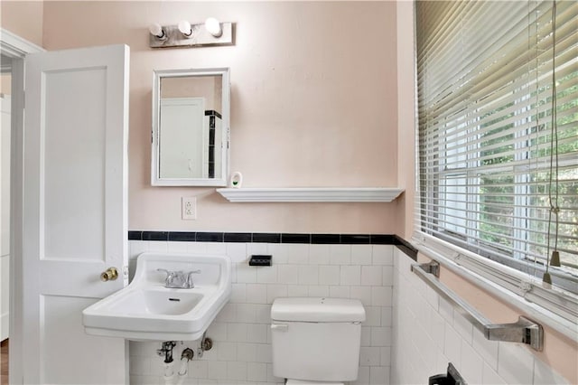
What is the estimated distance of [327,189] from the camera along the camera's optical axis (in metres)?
1.39

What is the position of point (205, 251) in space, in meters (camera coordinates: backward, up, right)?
(-1.54, -0.33, -0.47)

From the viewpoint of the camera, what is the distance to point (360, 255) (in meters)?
1.47

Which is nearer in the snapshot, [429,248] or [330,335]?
[429,248]

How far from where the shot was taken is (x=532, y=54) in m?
0.55

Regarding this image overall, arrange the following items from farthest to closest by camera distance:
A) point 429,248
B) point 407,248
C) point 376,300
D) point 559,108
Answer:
point 376,300, point 407,248, point 429,248, point 559,108

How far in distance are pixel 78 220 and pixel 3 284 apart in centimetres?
183

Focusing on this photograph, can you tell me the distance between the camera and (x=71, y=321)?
150 cm

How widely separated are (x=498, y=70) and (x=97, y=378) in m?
2.18

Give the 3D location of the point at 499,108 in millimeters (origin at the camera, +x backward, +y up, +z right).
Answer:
(-661, 200, 506)

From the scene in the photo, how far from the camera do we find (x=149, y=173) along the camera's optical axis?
1.58 metres

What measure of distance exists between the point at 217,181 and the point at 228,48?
2.43ft

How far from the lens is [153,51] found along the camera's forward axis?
157cm

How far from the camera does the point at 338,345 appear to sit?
1.29 m

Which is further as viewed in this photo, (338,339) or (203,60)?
(203,60)

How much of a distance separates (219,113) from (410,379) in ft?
5.10

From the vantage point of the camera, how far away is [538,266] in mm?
531

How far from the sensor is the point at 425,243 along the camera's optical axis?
1.05m

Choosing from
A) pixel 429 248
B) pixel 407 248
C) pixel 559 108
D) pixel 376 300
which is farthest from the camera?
pixel 376 300

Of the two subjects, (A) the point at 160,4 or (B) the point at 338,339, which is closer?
(B) the point at 338,339

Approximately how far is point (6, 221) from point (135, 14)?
217 centimetres

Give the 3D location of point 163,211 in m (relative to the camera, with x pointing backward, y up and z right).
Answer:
(-1.57, -0.11, -0.72)

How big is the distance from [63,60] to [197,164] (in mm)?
901
